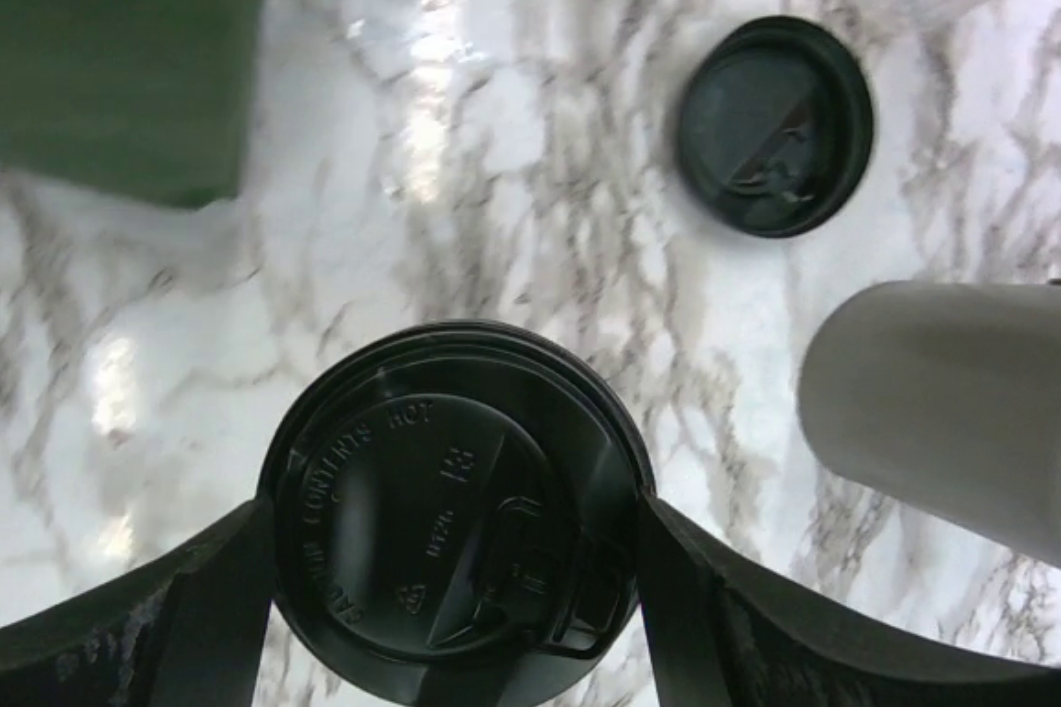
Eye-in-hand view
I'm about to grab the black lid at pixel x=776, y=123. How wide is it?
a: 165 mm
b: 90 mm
b: 90 mm
